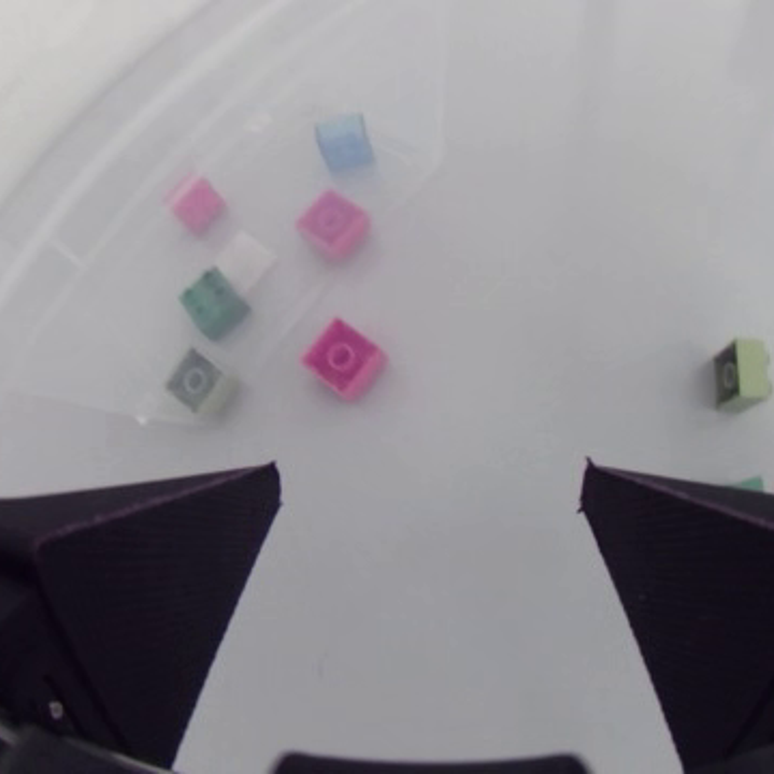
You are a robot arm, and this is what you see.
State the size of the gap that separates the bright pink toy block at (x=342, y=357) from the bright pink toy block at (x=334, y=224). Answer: About 3.8 centimeters
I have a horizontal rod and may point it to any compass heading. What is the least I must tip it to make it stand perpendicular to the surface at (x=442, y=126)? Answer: About 90 deg
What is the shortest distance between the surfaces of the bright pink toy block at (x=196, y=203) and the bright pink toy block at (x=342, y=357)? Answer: About 13.7 centimeters
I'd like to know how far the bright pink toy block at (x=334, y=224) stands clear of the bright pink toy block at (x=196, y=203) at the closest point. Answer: About 8.1 centimeters
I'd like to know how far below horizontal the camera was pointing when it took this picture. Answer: About 71 deg
